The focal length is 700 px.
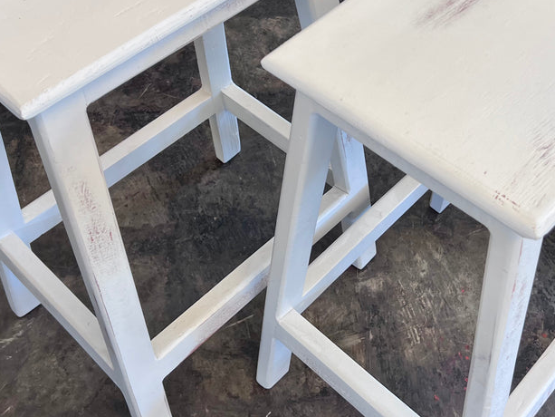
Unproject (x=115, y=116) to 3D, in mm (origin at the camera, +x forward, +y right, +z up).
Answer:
(1948, -444, 254)

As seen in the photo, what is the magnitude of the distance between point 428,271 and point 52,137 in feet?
3.20

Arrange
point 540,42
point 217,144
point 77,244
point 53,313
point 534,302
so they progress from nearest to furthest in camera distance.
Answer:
point 540,42 → point 77,244 → point 53,313 → point 534,302 → point 217,144

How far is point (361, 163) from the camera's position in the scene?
1358mm

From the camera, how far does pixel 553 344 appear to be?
3.71 feet

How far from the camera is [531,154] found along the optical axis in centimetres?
69

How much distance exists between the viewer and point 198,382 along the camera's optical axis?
1446mm

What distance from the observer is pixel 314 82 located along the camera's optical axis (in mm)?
777

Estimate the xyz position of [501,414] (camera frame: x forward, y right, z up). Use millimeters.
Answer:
(953, 307, -282)

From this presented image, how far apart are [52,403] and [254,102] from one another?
2.41 feet

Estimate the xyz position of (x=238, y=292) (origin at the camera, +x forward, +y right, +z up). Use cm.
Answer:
(125, -7, -15)

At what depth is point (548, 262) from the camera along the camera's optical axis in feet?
5.14

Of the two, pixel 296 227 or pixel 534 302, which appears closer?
pixel 296 227

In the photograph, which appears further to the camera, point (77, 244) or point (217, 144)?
point (217, 144)

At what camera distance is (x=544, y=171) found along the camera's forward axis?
0.68m

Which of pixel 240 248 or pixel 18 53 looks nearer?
pixel 18 53

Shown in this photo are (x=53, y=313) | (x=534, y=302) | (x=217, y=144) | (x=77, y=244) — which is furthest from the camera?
(x=217, y=144)

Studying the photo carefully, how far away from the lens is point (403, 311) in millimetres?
1514

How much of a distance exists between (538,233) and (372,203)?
3.52ft

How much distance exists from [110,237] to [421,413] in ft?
2.42

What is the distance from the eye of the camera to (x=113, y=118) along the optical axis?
1945 millimetres

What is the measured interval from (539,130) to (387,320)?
33.5 inches

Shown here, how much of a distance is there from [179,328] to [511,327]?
0.60 meters
